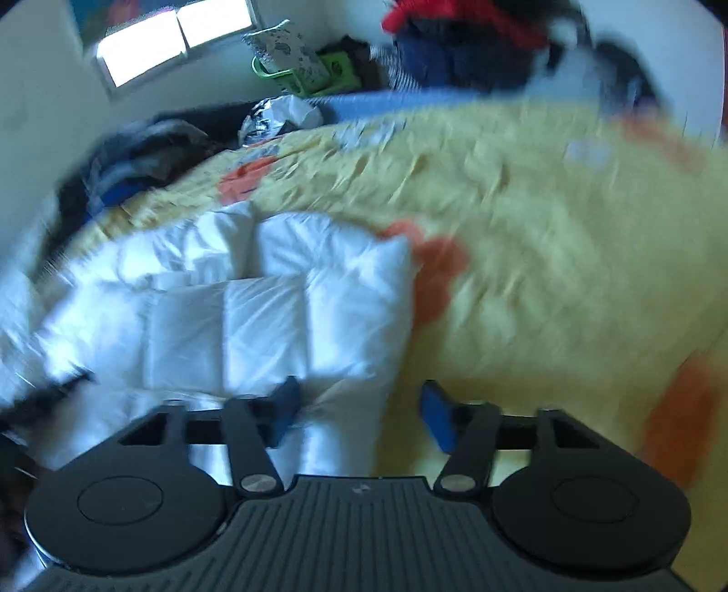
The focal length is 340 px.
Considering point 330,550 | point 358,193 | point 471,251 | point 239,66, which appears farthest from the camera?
point 239,66

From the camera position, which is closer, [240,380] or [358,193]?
[240,380]

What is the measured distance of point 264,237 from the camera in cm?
24.6

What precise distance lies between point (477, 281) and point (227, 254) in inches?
6.73

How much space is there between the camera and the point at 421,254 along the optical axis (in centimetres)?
22.0

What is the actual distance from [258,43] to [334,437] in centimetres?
208.7

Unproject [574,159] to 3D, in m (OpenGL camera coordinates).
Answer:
(0.213, 0.143, -0.262)

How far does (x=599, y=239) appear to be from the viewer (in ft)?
0.62

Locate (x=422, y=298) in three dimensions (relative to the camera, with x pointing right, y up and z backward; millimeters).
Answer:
(37, 4, -197)

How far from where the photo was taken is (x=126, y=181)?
1.612 ft

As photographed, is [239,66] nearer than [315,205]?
No

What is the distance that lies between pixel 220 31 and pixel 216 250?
88.51 inches

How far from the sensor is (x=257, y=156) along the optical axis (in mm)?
479

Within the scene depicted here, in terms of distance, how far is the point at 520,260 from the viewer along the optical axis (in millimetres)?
196

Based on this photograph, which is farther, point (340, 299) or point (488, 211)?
point (488, 211)

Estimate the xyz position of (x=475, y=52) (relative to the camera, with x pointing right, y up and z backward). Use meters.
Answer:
(0.411, 0.889, -0.897)

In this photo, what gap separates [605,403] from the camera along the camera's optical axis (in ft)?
0.41

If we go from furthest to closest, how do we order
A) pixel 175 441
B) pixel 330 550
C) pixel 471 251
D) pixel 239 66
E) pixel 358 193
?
pixel 239 66 > pixel 358 193 > pixel 471 251 > pixel 175 441 > pixel 330 550

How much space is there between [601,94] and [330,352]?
1411mm

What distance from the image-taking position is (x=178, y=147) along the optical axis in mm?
553

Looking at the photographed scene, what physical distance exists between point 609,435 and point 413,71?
131.9 cm

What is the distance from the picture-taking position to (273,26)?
1.67 metres

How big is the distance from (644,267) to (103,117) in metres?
2.19
